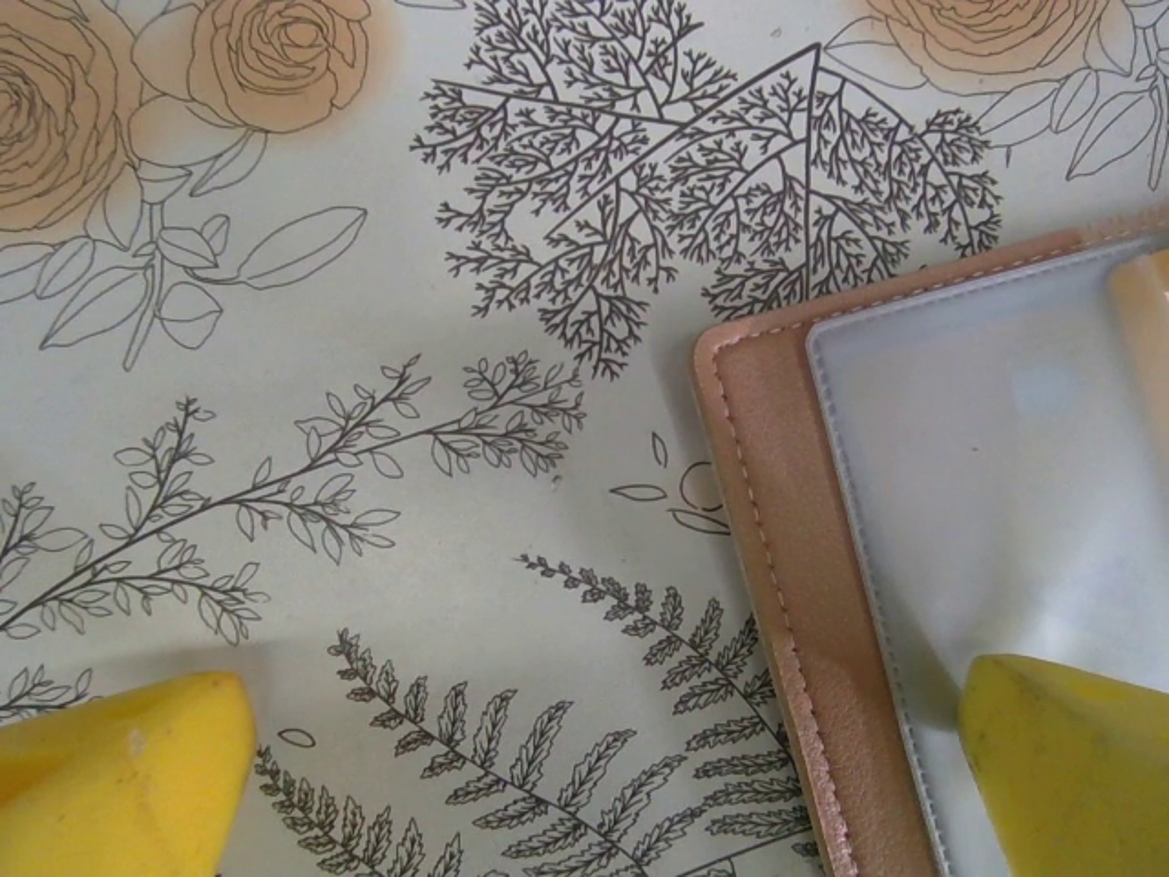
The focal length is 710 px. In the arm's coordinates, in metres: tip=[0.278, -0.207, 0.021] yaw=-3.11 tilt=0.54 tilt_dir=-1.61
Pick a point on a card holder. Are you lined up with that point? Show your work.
Card holder: at (777, 455)
Going straight down, the gripper lands at: (602, 685)
Offset right in the image ≈ 0.025 m
Offset up in the image ≈ 0.032 m
Image right, in the arm's axes = (cos(yaw), sin(yaw)) = (cos(-3.11), sin(-3.11)) = (-1.000, -0.032)
Image up, in the arm's axes = (-sin(yaw), cos(yaw)) = (0.032, -1.000)
Move = offset right · image right + offset up · image up = 0.025 · (-1.000, -0.032) + 0.032 · (0.032, -1.000) = (-0.024, -0.033) m
New position = tip + move = (0.278, -0.207) + (-0.024, -0.033) = (0.254, -0.240) m
Distance to move = √((-0.024)² + (-0.033)²) = 0.041 m
Lined up (within 0.02 m)? 0.041 ≥ 0.02, so no
